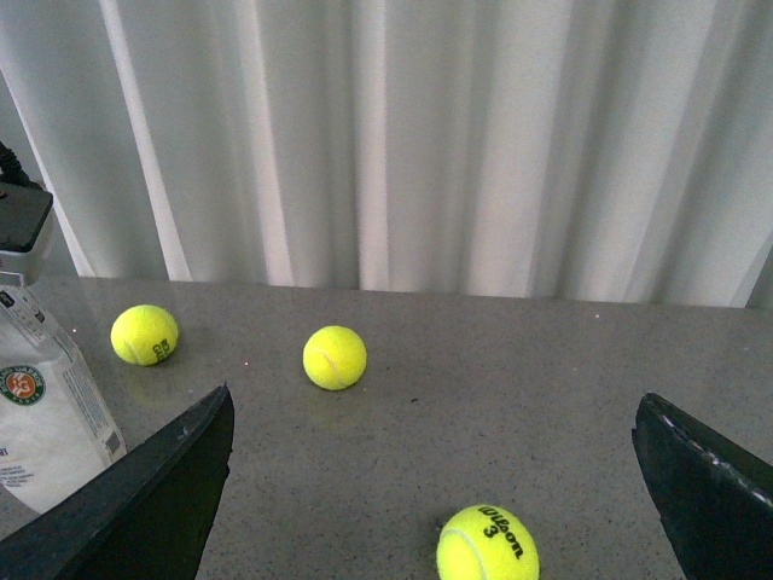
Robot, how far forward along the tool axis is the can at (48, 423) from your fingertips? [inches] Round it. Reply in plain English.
The remaining forward travel before the fingers are even with the can at (48, 423) is 5 inches.
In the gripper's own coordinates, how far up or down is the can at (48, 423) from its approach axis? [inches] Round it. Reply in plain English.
In gripper coordinates, the vertical correction needed to align with the can at (48, 423) is 6 inches down.
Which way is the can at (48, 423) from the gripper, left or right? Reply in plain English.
Measured against the claw, the can at (48, 423) lies left.
